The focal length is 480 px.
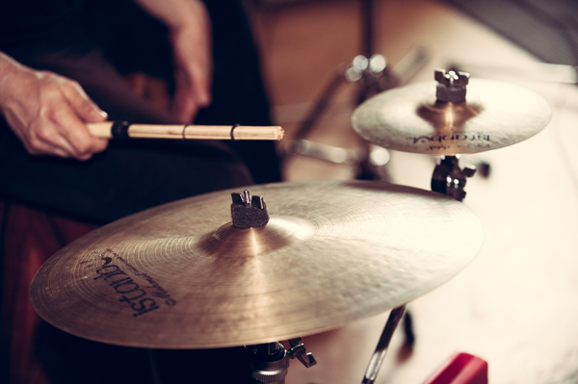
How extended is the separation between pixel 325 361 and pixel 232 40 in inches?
36.7

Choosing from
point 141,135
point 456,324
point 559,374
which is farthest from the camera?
point 456,324

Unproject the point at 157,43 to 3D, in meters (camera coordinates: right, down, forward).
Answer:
(-0.38, -0.43, 1.38)

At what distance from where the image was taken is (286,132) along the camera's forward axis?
2.60 m

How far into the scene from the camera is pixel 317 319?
439mm

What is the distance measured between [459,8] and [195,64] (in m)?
3.12

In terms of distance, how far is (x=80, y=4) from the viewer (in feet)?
3.84

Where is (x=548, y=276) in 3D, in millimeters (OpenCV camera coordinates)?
(700, 228, 1301)

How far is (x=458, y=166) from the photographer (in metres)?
0.78

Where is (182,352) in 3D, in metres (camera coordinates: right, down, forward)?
(-0.18, 0.27, 0.80)

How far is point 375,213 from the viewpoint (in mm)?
627

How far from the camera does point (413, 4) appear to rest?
416 centimetres

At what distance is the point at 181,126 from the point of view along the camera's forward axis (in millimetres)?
698

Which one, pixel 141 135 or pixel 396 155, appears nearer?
pixel 141 135

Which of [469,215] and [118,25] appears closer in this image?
[469,215]

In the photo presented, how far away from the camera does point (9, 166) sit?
0.90 meters

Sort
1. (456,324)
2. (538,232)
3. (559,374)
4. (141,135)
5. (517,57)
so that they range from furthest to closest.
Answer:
1. (517,57)
2. (538,232)
3. (456,324)
4. (559,374)
5. (141,135)

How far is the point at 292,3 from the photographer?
15.3 feet

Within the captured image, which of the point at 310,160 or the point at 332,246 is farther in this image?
the point at 310,160

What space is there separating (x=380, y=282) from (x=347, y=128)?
6.84 feet

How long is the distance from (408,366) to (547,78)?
1701mm

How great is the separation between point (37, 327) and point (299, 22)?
401 centimetres

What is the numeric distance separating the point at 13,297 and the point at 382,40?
10.7 feet
